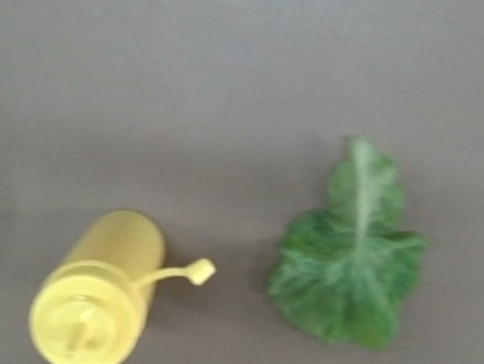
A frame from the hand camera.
Operator: Dragging the green lettuce leaf to the right in the image: toward the centre or away from the centre?
Robot: Away from the centre.
Operator: If a flashlight at the green lettuce leaf were aimed straight at the yellow squeeze bottle seen at [86, 321], which way across the photo would its beam point, right or left?
Robot: Left.
